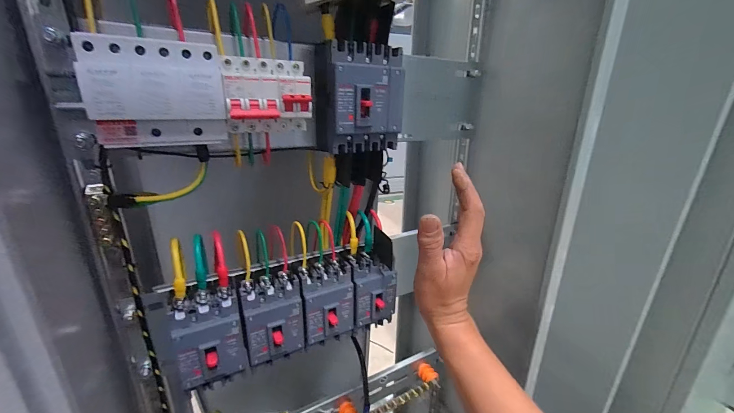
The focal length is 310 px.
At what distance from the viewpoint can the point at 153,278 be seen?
0.515 meters

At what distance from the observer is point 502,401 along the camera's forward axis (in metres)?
0.301

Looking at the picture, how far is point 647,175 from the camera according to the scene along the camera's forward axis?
0.518 metres

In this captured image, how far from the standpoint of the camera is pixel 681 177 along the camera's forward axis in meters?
0.493

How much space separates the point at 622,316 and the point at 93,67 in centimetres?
81.2

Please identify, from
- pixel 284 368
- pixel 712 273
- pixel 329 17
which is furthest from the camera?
pixel 284 368

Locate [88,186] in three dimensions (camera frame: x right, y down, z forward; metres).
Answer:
(-0.294, -0.021, 0.329)

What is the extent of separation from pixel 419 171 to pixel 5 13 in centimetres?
63.6

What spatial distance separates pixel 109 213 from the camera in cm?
34.2

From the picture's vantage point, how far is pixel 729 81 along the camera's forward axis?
442 millimetres

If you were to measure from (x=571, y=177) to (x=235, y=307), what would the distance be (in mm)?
474

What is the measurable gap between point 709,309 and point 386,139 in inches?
25.54

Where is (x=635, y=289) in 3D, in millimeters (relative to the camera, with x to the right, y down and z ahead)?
(469, 146, 543)

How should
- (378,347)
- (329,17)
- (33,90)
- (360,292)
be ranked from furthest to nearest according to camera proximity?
(378,347) > (360,292) > (329,17) > (33,90)

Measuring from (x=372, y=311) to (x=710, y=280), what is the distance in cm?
59.0

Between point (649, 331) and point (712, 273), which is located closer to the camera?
point (712, 273)

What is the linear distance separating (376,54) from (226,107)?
0.194 m

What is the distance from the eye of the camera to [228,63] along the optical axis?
0.321 m

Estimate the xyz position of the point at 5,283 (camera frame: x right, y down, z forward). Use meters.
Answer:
(-0.190, 0.040, 0.163)

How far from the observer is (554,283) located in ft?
1.549

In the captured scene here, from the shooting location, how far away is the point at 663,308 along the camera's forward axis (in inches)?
23.57

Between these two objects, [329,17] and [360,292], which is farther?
[360,292]

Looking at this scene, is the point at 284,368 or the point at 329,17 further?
the point at 284,368
